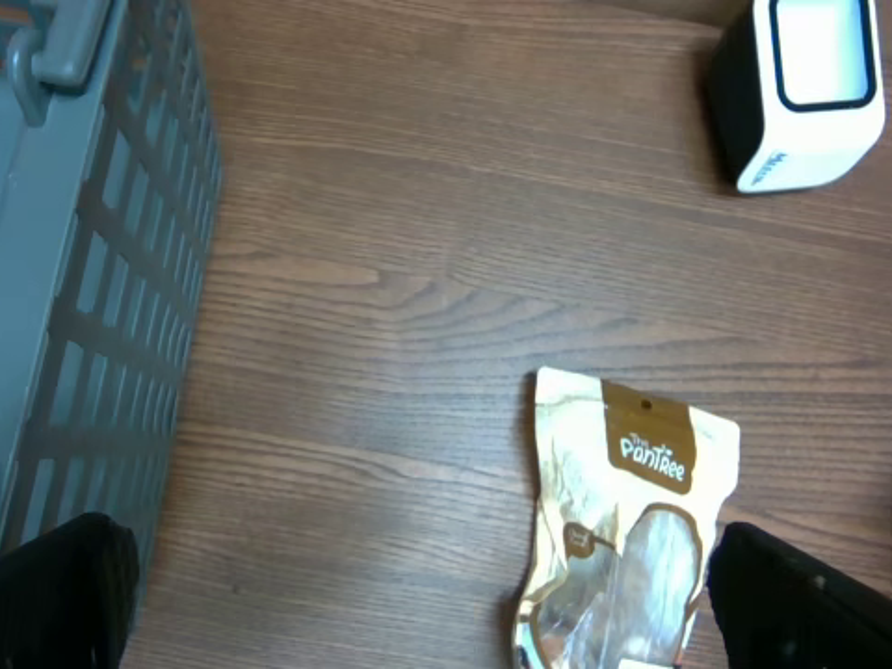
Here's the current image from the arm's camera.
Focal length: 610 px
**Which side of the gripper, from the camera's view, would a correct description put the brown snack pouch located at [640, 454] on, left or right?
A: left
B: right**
B: right

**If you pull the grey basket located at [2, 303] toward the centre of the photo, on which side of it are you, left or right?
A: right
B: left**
A: right

